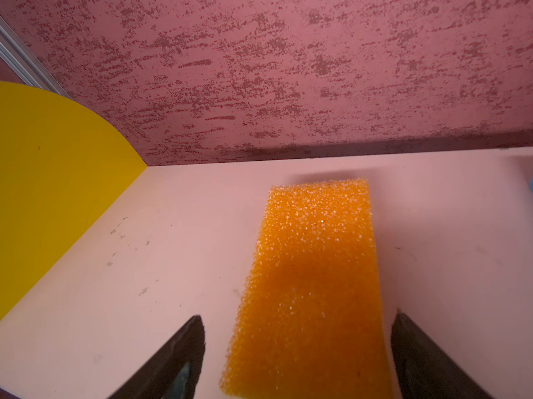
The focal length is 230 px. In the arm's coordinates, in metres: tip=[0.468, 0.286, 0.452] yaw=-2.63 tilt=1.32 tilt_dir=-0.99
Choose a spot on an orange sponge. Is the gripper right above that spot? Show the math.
Orange sponge: pixel (310, 283)
Where the gripper would land: (301, 339)
Offset right in the image ≈ 0.007 m
Offset up in the image ≈ 0.024 m
Image right, in the arm's axes = (cos(yaw), sin(yaw)) = (cos(-2.63), sin(-2.63)) = (-0.872, -0.490)
Image up, in the arm's axes = (-sin(yaw), cos(yaw)) = (0.490, -0.872)
Move = offset right × image right + offset up × image up = 0.007 × (-0.872, -0.490) + 0.024 × (0.490, -0.872) = (0.006, -0.024) m
Goal = tip + move = (0.468, 0.286) + (0.006, -0.024) = (0.474, 0.262) m
Distance to move = √(0.006² + (-0.024)²) = 0.025 m
Lined up (within 0.02 m)? 0.025 ≥ 0.02, so no
